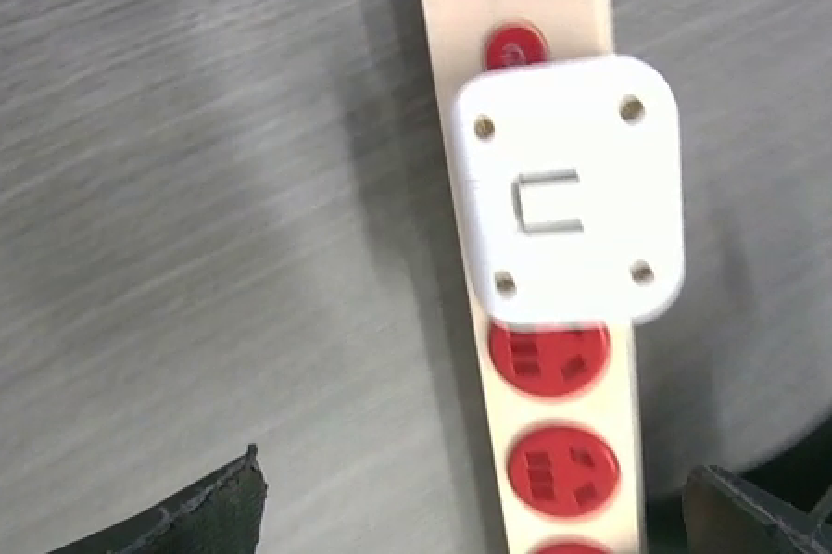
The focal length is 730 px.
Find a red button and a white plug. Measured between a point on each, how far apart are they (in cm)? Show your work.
Red button: at (517, 45), depth: about 18.4 cm
White plug: at (566, 147), depth: about 17.6 cm
Difference in the image plane: about 3.1 cm
Depth difference = 18.4 - 17.6 = 0.8 cm
Straight-line distance = sqrt(difference in the image plane^2 + depth difference^2) = sqrt(3.1^2 + 0.8^2) = 3.2 cm
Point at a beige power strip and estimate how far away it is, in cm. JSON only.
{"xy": [508, 2], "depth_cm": 18.1}
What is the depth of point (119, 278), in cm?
19.8
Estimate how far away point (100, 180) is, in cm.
18.9
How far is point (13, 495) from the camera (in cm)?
20.2
